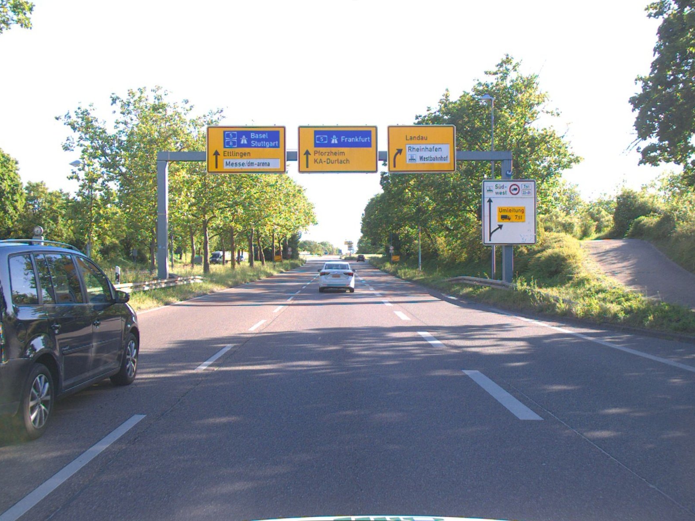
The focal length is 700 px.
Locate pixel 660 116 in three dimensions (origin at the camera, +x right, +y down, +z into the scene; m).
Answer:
(7.77, -3.40, 17.31)

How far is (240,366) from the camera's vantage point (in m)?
10.3

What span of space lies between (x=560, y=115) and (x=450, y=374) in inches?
1097

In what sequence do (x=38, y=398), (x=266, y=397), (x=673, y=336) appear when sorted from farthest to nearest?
(x=673, y=336), (x=266, y=397), (x=38, y=398)

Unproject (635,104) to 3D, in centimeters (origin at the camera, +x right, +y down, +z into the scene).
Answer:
(710, -366, 1722)

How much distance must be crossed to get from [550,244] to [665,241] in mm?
4973

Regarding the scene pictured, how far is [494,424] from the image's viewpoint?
683 centimetres

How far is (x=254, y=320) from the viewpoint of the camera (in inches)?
733

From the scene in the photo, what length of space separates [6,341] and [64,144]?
3602cm

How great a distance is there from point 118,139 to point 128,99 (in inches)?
114

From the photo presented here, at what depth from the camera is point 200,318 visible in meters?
19.1

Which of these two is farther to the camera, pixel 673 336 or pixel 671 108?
pixel 671 108

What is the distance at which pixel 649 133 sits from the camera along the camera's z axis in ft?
58.5

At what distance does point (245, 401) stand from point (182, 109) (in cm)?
3172

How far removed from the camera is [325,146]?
30.6m

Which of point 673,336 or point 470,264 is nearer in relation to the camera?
point 673,336

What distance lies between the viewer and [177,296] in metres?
26.4

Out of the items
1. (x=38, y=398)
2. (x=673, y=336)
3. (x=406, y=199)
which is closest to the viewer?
(x=38, y=398)

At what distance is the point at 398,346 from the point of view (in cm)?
1317

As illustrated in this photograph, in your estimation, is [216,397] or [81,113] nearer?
[216,397]

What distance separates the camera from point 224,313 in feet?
68.4

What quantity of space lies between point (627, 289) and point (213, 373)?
14.7m

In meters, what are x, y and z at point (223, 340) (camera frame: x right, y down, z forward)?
(-2.44, 1.50, 13.88)
